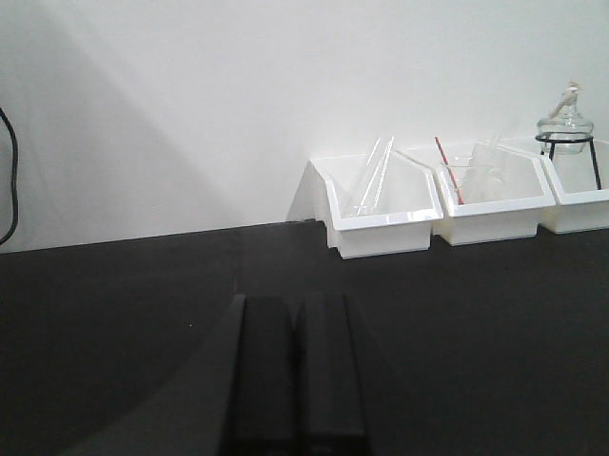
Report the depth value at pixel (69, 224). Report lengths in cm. around 83.1 cm
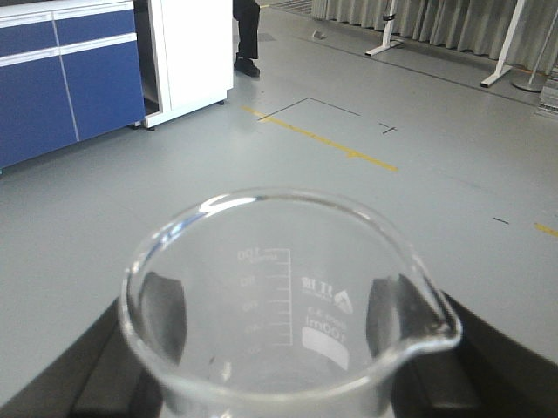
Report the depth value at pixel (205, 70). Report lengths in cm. around 260.0 cm
